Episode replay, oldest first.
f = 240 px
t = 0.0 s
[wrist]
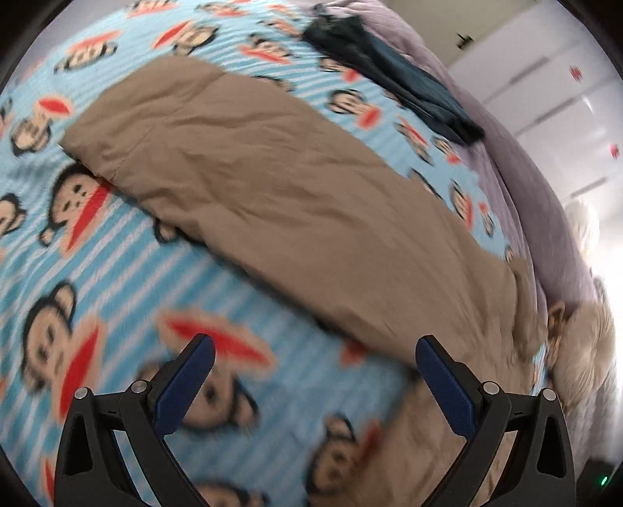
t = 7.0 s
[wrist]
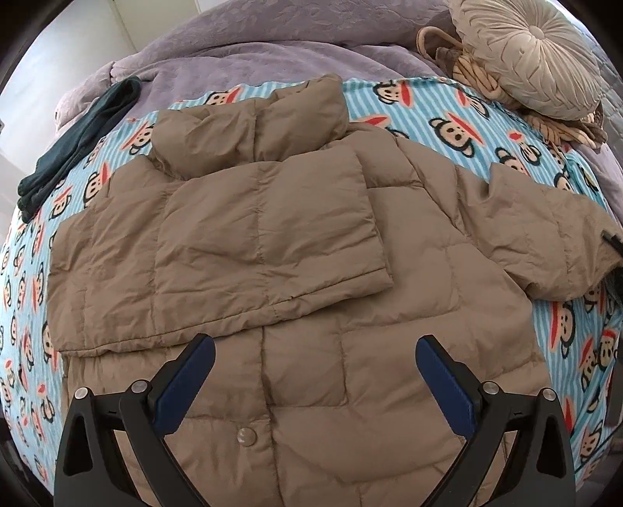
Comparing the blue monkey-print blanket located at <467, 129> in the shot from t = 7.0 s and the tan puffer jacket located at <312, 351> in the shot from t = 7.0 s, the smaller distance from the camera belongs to the tan puffer jacket.
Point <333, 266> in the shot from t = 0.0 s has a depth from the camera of 6 inches.
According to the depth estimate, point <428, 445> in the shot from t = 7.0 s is 5 inches from the camera.
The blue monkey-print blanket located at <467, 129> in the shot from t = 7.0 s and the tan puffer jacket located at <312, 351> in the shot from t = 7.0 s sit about 14 inches from each other.
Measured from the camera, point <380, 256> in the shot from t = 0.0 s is 7 inches away.
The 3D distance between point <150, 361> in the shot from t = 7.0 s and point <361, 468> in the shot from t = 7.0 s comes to 7 inches.
